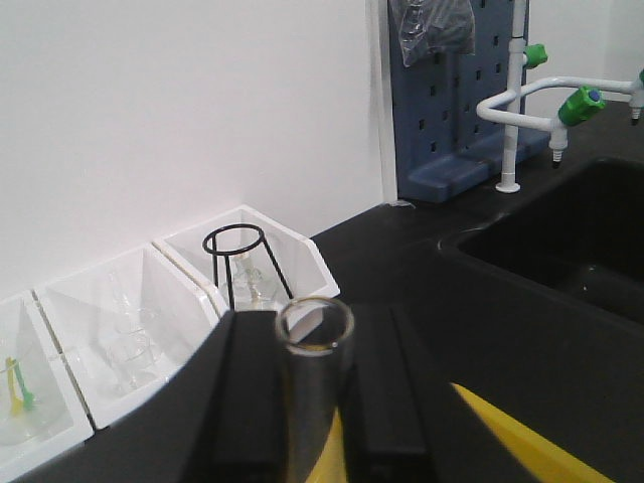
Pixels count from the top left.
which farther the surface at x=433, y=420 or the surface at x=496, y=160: surface at x=496, y=160
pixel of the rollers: No rollers visible
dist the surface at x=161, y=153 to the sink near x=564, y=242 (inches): 33
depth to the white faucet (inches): 35
